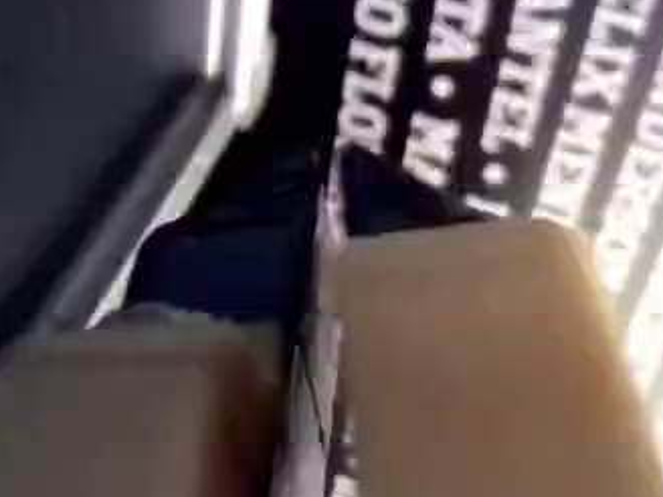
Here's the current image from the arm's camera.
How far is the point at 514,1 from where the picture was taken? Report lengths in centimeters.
60.7 centimeters
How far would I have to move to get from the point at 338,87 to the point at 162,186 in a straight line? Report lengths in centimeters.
18.9 centimeters
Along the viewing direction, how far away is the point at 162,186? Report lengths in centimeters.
52.6 centimeters
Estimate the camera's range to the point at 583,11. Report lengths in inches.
23.5 inches
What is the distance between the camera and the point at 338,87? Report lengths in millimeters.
677 millimeters
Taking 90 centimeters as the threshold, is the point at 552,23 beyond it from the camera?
no
